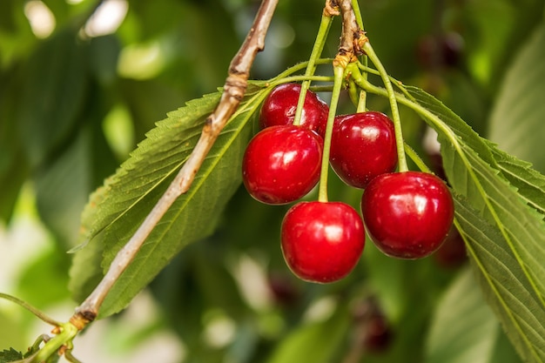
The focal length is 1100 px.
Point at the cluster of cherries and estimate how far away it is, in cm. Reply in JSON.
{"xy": [359, 165], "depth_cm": 28.3}
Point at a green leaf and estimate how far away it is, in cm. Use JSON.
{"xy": [151, 185], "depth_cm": 28.6}
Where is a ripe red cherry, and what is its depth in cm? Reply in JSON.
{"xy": [407, 213], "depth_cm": 26.9}
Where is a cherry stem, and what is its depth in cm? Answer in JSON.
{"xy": [328, 133], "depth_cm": 27.4}
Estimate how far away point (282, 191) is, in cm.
27.6
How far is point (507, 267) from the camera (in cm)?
28.6
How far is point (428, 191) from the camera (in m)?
0.270
